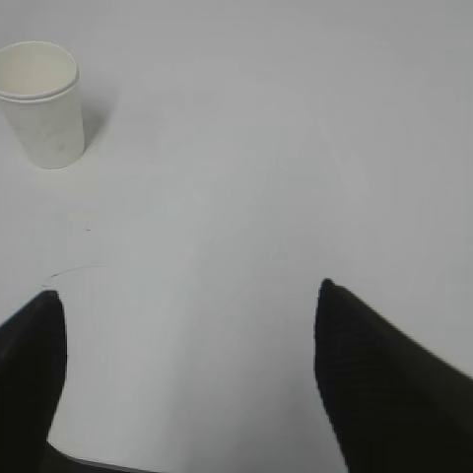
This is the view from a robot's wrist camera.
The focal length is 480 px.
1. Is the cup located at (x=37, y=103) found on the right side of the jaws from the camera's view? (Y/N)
N
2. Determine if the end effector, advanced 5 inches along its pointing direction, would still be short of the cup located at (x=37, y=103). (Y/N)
Y
